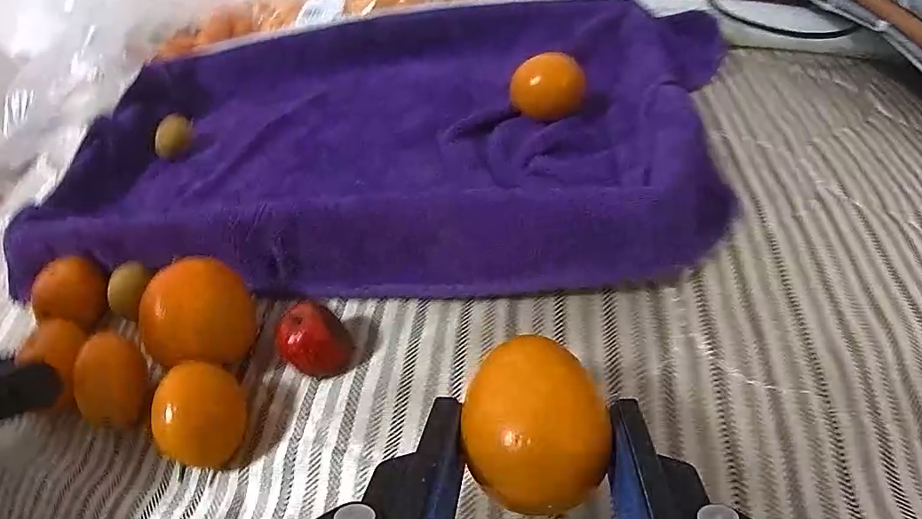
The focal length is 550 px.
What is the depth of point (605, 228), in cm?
16.3
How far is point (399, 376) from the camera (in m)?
0.165
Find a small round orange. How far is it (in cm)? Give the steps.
Location: (547, 85)
Edges: (510, 86), (585, 86)
Size in pixels = 585 - 510 = 75 px
Physical size ≈ 3.5 cm
Distance = focal length × physical size / size in pixels = 550 × 3.5 / 75 = 25.7 cm
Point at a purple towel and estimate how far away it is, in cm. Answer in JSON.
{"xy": [364, 157], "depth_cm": 25.0}
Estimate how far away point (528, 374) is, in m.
0.107
